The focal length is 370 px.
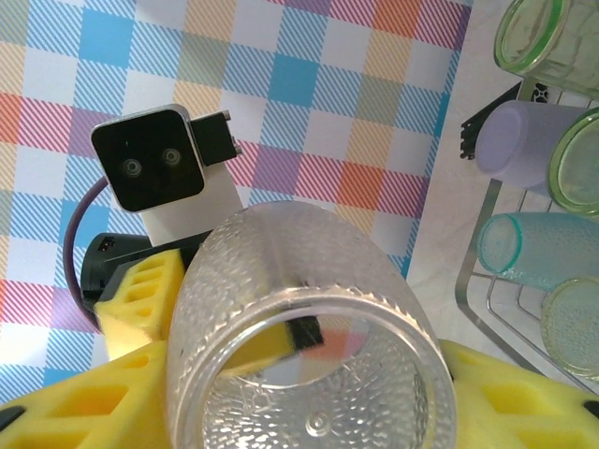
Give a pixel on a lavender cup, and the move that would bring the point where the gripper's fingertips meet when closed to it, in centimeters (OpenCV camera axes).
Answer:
(514, 140), offset (16.2, -9.8, 17.9)

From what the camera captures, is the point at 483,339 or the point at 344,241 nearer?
the point at 344,241

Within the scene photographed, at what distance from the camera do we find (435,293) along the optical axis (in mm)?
626

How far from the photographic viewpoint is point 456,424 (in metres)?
0.07

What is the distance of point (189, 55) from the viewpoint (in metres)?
0.68

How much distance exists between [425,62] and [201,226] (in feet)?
2.34

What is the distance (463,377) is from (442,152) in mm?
681

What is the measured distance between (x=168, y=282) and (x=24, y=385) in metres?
0.85

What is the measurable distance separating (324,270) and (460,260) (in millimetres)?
564

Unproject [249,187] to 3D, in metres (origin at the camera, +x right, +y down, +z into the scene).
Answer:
(-0.090, -0.076, 0.729)

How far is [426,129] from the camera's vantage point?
75.7 cm

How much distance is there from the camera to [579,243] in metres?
0.29

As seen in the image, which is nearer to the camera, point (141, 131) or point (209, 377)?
point (209, 377)

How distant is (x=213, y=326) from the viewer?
65 mm

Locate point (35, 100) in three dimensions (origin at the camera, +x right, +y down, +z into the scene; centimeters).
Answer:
(-47.2, -22.8, 66.2)

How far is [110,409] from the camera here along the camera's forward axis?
0.222 feet

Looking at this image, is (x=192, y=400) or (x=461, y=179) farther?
(x=461, y=179)

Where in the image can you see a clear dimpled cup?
[309,281]

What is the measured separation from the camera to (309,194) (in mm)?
747
